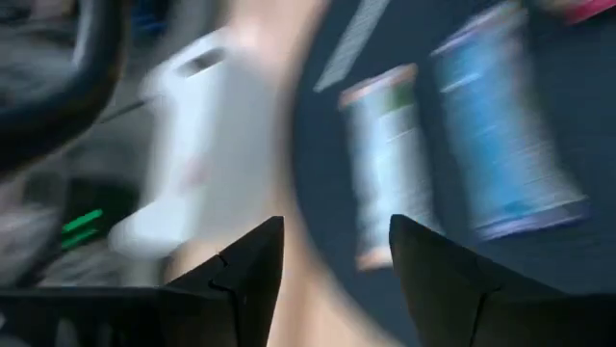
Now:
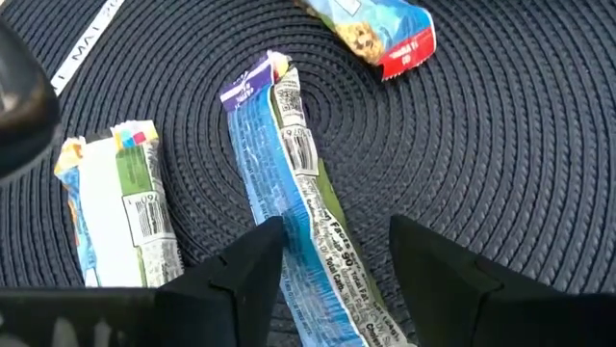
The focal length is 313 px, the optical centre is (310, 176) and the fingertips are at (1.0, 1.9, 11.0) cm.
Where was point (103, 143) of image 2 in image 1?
[379, 85]
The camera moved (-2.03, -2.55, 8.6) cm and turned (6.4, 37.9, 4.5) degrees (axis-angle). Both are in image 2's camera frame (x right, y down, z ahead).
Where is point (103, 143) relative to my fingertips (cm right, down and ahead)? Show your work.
Same point in image 1: (379, 85)
Lens distortion: small
Corrected for the turn = (379, 85) rotated by (-6.4, -37.9, -4.5) degrees = (155, 120)
Shift in x = 155 - 103 = 52 px
Pixels from centre = 155 - 310 = -155 px
Depth = (focal length * move right - pixels from centre * move ahead) / shift = (313 * (-2.03) - (-155) * 8.6) / 52 = (-635.39 - (-1333)) / 52 = 697.61 / 52 = 13.4 cm
Right of the camera ~ -9.0 cm
Down from the camera ~ -1.5 cm
From the fingertips = (right, down, depth) - fingertips = (-9.0, -1.5, 13.4) - (1.0, 1.9, 11.0) = (-10.0, -3.4, 2.4) cm
Between the fingers? no
